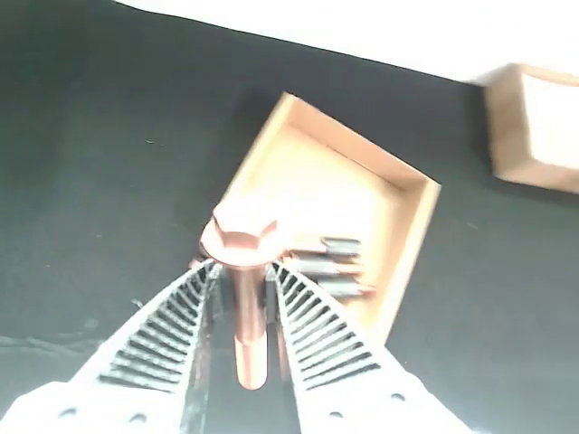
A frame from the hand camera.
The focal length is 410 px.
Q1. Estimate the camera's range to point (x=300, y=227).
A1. 361 millimeters

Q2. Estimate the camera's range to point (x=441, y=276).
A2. 389 millimeters

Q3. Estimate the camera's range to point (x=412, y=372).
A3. 354 millimeters

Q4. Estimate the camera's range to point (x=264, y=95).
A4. 397 millimeters

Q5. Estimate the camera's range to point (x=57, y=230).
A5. 316 millimeters

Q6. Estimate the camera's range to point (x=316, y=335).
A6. 96 millimeters

